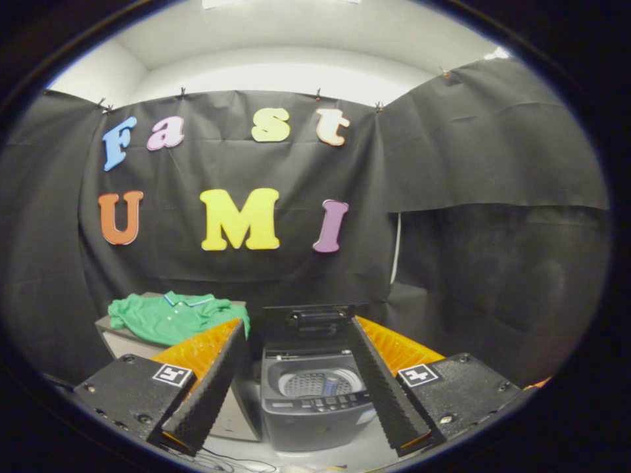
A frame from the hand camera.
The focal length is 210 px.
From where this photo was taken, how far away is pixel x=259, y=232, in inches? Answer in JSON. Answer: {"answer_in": 36.1}
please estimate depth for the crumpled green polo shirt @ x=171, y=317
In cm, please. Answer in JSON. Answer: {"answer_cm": 41.1}
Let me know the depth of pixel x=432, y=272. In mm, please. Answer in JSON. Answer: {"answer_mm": 819}
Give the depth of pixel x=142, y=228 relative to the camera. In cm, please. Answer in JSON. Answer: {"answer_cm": 76.5}
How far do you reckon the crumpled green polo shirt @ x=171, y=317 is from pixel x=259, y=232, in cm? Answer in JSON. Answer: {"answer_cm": 58.0}
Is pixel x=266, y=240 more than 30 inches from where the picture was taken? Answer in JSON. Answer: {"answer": true}
